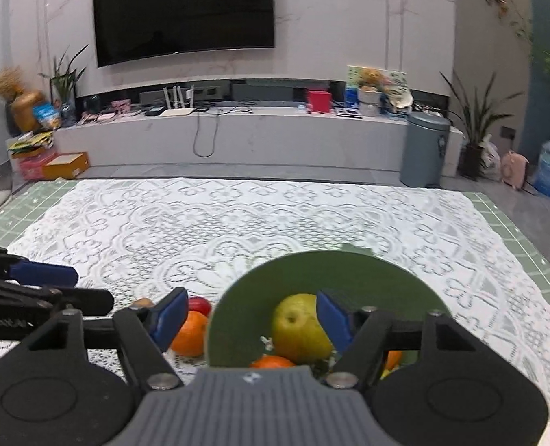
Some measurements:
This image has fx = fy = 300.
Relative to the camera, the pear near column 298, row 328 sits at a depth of 23 centimeters.
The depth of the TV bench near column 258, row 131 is 169 centimeters.
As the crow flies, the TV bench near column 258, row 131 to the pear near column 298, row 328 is 158 centimeters.
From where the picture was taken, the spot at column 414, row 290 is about 25 centimeters away.
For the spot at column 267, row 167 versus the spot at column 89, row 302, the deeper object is the spot at column 267, row 167.
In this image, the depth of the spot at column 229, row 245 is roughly 43 centimeters.
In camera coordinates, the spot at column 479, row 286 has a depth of 35 centimeters.
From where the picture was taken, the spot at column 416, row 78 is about 168 centimeters away.
